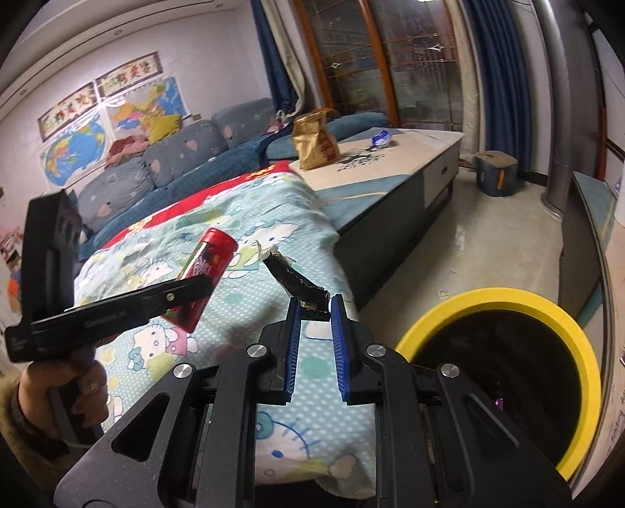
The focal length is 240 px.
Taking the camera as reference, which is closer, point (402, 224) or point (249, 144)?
point (402, 224)

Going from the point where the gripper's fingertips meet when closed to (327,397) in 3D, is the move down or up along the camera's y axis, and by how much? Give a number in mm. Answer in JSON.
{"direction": "down", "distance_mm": 72}

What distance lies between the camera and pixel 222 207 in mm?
471

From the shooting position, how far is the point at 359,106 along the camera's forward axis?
230.6cm

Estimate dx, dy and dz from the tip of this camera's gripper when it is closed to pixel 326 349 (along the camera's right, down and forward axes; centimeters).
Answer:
(1.0, 4.6, 5.7)

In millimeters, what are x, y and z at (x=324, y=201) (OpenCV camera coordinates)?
(36, -150, 746)

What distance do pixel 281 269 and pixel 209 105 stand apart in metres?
3.344

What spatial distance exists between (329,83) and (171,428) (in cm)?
302.0

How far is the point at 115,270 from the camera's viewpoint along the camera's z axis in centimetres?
41.9

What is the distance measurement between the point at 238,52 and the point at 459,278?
3.714m

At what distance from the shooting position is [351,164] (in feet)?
3.207

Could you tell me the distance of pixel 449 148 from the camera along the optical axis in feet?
3.131

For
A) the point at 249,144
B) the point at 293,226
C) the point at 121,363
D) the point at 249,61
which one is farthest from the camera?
the point at 249,61

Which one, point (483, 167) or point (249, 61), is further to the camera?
point (249, 61)

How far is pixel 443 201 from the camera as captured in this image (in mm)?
1215

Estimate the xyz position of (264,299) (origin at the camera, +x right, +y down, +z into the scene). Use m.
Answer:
(-0.050, 0.053, 0.245)

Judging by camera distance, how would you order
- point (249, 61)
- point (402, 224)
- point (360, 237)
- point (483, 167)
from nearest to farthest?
point (360, 237) → point (402, 224) → point (483, 167) → point (249, 61)

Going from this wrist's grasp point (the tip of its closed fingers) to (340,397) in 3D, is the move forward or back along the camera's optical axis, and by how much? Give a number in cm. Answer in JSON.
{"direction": "forward", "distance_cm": 2.3}

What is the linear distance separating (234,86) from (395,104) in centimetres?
216.9

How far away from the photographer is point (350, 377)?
0.221 ft

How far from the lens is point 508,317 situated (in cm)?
21.5

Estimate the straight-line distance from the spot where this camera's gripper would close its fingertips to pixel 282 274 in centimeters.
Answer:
2.9

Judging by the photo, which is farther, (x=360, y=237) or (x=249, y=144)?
(x=249, y=144)

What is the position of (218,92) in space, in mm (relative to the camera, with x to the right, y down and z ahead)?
(-1261, -2089, 2542)

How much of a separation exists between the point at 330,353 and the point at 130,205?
2.666m

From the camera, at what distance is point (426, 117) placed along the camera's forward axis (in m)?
1.871

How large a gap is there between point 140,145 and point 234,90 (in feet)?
4.855
